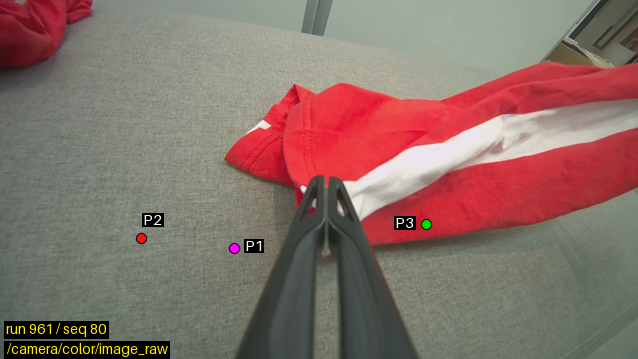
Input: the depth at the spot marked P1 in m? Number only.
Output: 0.136
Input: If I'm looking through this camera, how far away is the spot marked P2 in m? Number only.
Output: 0.125
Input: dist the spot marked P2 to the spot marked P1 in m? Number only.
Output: 0.048
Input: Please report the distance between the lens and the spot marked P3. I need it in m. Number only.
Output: 0.160
